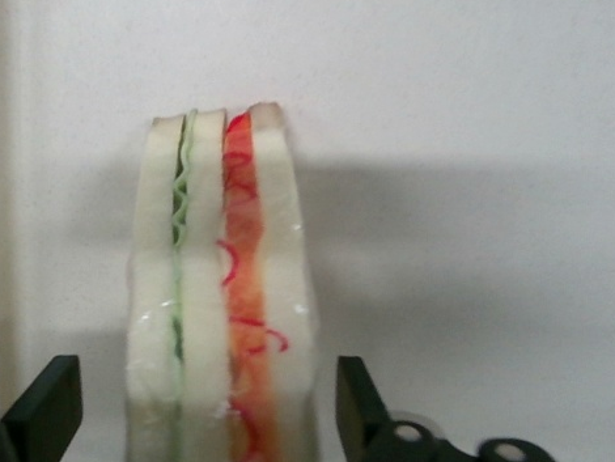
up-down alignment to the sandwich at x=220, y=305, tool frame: Up by 1.2in.
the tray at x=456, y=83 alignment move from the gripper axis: Right by 3.5in, up by 3.7in.
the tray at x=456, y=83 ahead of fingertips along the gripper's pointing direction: 1.5in.
